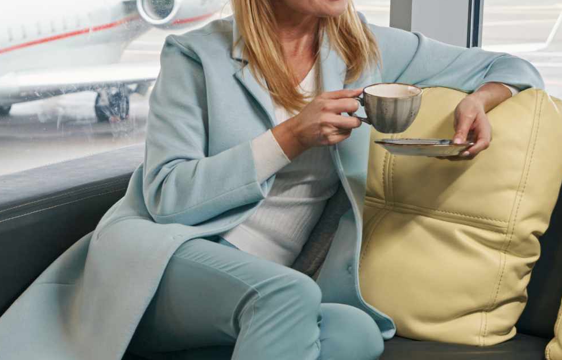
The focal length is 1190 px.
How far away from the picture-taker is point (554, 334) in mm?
2112

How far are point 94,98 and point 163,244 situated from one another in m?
2.13

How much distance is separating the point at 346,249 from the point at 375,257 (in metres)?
0.09

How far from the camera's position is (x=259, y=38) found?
7.12 feet

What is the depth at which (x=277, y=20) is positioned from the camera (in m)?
2.22

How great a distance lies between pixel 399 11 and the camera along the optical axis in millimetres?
3060

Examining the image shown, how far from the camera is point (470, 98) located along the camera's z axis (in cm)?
212

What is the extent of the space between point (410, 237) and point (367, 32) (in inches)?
15.6

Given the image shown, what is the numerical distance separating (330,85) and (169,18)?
1846 millimetres

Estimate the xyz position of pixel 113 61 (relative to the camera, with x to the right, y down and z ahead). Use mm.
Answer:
(-557, -395, 4008)

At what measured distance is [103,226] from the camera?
2.11 meters

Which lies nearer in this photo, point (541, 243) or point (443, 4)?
point (541, 243)

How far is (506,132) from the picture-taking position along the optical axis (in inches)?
83.5

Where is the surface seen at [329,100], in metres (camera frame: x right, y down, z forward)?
(0.08, -0.13, 1.95)

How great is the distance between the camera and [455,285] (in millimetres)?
2113

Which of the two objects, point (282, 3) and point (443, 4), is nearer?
point (282, 3)

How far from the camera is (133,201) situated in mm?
2143

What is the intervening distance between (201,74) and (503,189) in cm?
58

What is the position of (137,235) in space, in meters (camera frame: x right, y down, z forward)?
(-0.24, 0.09, 2.03)

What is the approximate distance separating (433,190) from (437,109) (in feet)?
0.54
